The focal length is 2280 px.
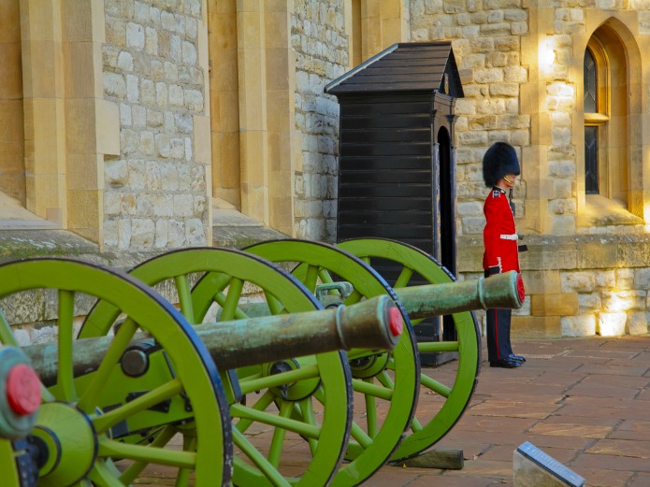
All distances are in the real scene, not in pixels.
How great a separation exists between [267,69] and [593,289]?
5.02 m

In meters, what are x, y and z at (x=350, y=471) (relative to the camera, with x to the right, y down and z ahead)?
(0.09, 0.78, 7.75)

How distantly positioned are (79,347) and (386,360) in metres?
2.81

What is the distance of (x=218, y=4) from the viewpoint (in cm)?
1576

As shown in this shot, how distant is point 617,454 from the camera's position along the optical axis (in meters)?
9.48

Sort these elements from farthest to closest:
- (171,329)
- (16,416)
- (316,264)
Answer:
(316,264), (171,329), (16,416)

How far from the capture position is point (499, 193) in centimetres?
1548

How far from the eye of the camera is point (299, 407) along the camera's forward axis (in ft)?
25.7

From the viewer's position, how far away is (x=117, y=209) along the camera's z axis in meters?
11.9

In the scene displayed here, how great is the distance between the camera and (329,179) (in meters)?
17.6

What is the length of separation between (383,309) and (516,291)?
8.75 feet

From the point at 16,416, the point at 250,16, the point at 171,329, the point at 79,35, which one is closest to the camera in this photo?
the point at 16,416

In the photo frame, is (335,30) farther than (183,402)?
Yes

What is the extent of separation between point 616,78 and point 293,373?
46.9 feet

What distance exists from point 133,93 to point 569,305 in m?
8.01

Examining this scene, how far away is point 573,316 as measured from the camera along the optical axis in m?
19.6

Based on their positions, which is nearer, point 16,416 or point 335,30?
point 16,416

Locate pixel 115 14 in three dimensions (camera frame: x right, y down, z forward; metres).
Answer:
(-1.10, -1.21, 12.02)

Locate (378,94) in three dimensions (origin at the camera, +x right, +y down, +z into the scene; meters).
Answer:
(0.37, -1.04, 15.96)

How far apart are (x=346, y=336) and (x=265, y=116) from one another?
35.5 feet

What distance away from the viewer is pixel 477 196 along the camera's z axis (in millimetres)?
19805

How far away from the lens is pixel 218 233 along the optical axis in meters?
14.4

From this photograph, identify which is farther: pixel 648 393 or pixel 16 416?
pixel 648 393
